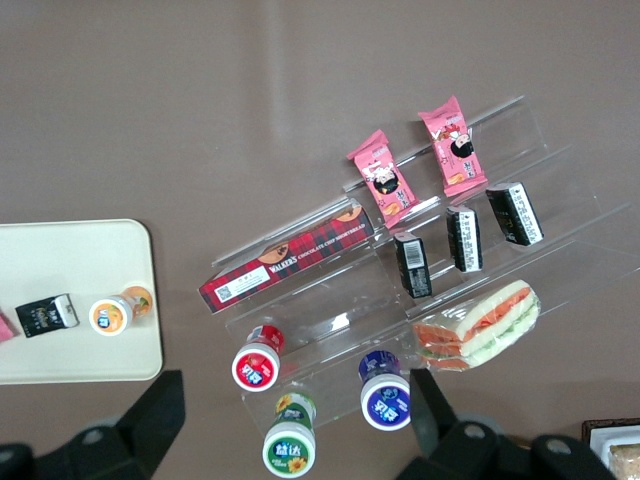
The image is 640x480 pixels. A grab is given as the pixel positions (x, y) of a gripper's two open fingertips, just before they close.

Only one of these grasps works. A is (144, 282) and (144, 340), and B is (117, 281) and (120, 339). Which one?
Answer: B

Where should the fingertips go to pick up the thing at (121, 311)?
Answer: [[107, 289], [134, 331]]

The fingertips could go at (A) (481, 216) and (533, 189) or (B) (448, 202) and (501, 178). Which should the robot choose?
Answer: A

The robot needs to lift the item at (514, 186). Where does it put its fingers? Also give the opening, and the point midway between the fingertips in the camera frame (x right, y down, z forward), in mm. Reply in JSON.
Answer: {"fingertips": [[484, 223], [537, 199]], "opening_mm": 70, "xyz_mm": [231, -36, 475]}

